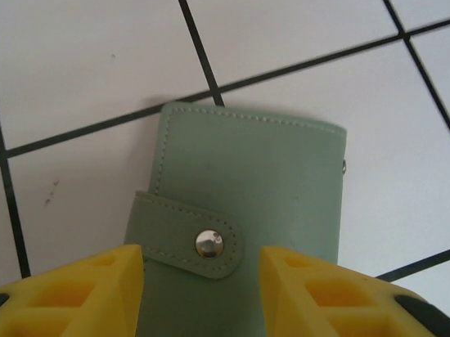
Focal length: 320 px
Next: overall length of the strap.
Answer:
The true length of the strap, not its pixel size, is 1.7 inches.
How wide is the strap, so I know how far to open the claw?
Answer:
The width of the strap is 0.8 inches.
camera to the grey-green wallet distance pls
Answer:
The z-distance from the camera to the grey-green wallet is 4.9 inches.
